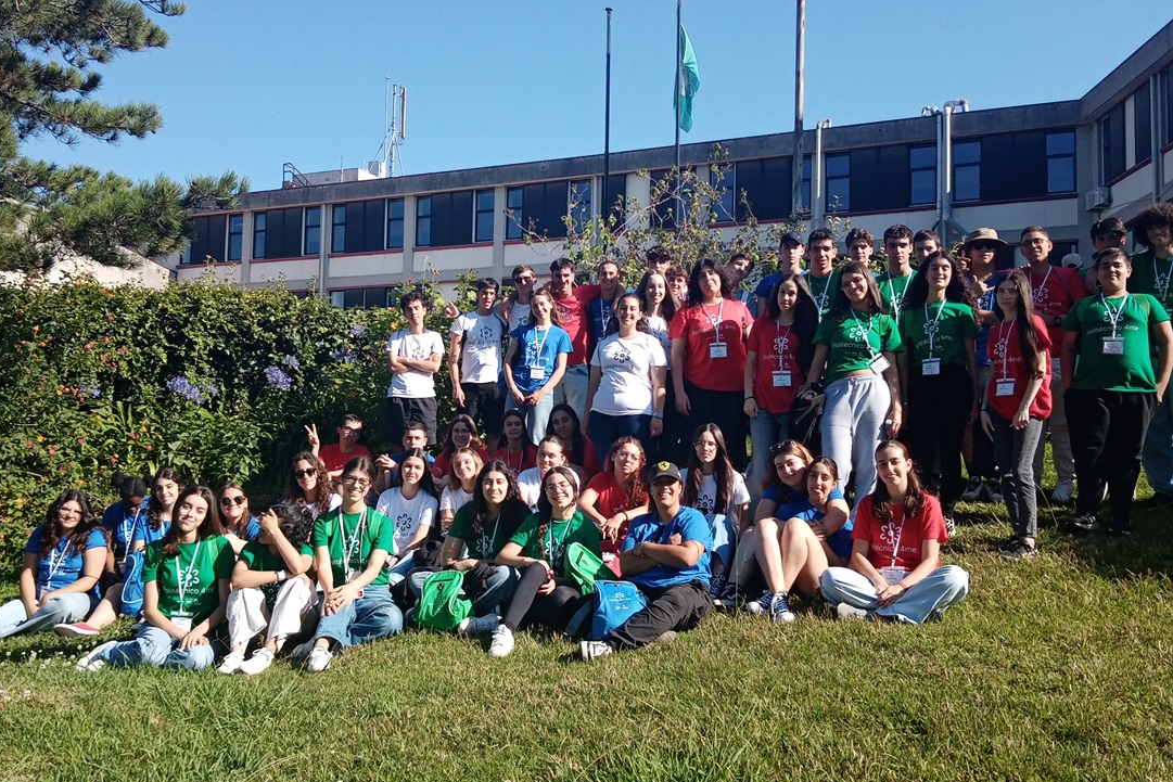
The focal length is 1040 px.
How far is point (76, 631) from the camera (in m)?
5.15
